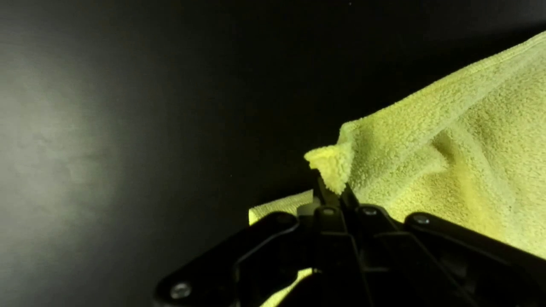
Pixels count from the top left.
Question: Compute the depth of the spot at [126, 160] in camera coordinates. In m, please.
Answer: Around 0.240 m

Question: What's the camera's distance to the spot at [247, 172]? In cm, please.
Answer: Around 25.2 cm

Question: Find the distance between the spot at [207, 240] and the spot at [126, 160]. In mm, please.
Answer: Around 92 mm

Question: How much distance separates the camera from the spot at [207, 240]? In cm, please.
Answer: Around 26.4 cm

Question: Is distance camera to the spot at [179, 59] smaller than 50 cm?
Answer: Yes

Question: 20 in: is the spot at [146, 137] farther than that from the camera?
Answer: No

